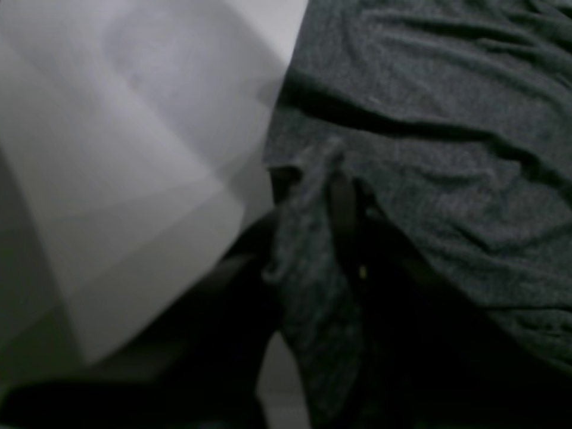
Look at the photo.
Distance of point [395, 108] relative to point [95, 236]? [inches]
9.5 inches

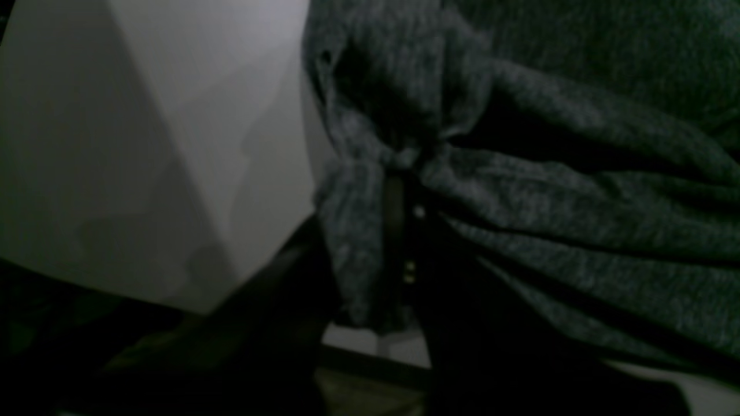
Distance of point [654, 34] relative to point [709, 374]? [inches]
6.1 inches

